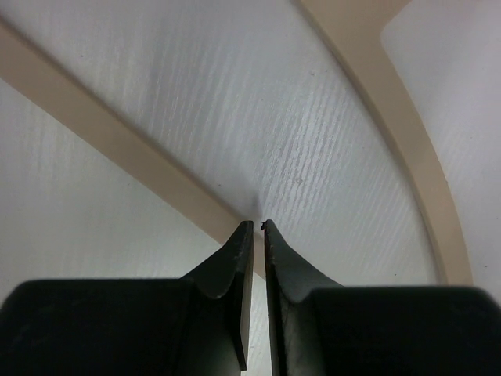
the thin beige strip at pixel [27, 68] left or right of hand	left
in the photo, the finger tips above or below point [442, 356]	above
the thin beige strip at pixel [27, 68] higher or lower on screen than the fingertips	higher
